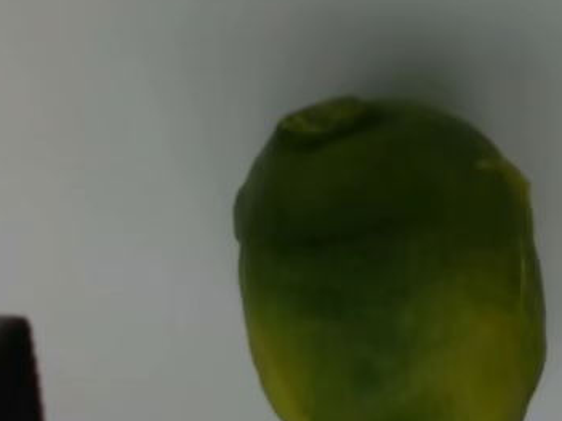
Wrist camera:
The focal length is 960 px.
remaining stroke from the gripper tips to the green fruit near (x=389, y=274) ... 5.0 cm
